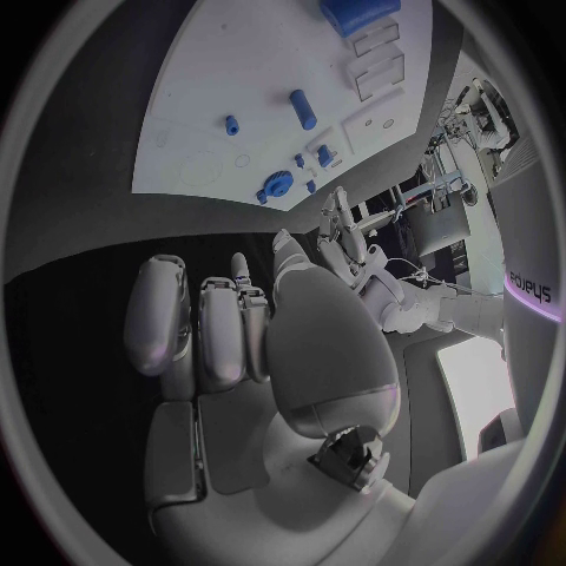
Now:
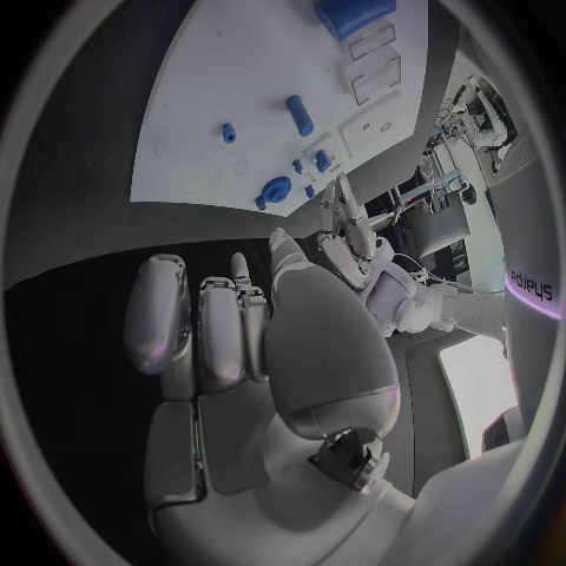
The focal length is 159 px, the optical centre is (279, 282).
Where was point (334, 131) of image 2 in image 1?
[336, 126]
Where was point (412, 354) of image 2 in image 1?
[410, 353]
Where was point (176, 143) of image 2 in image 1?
[179, 134]
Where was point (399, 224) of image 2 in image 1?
[399, 222]
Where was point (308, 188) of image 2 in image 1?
[309, 182]
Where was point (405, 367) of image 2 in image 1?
[403, 365]
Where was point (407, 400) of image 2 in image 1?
[405, 398]
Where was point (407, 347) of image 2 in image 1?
[405, 345]
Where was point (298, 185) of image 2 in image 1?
[300, 180]
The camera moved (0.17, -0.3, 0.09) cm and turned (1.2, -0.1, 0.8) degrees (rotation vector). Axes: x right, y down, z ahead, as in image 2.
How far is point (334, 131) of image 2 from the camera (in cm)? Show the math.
Same point in image 1: (336, 126)
Lens distortion: too large to triangulate
Depth by eye ≈ 19.6 cm
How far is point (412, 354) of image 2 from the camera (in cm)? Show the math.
Same point in image 1: (410, 353)
Lens distortion: too large to triangulate
Depth by eye ≈ 166.0 cm
